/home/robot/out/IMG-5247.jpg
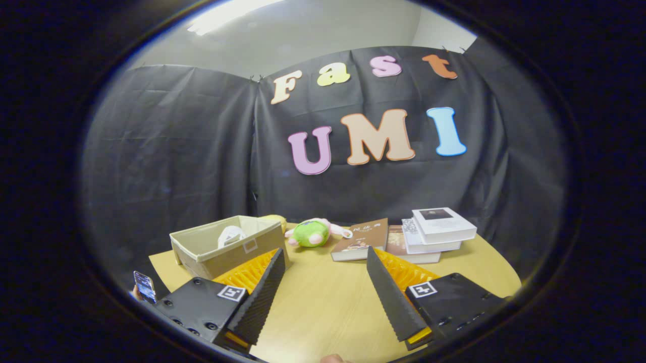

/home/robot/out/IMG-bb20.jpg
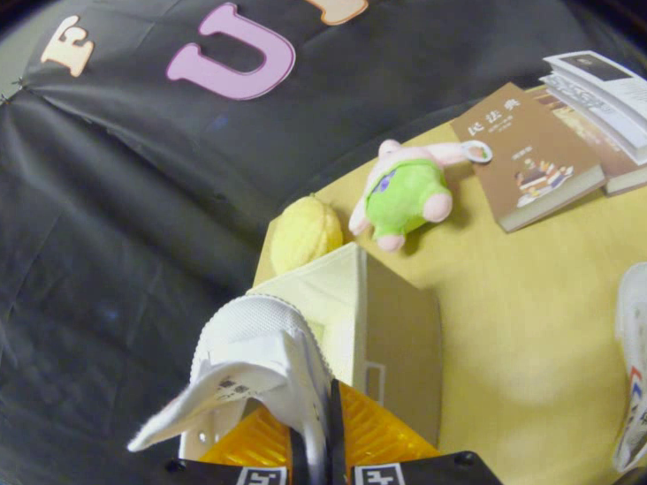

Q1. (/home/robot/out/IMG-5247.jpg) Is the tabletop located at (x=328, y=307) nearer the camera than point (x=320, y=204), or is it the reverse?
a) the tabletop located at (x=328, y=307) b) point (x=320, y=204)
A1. a

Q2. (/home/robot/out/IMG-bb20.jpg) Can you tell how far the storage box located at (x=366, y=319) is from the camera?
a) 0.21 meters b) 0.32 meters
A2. a

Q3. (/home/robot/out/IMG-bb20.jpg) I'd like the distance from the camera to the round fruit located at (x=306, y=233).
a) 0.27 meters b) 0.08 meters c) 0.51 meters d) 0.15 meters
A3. c

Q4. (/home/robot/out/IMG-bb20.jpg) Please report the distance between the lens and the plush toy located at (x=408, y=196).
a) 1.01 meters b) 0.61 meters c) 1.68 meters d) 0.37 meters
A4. d

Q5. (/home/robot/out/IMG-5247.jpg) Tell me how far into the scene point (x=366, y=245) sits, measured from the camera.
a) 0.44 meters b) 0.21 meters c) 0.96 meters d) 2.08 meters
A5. a

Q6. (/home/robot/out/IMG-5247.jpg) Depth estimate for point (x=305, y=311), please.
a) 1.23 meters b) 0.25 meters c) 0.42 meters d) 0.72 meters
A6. b

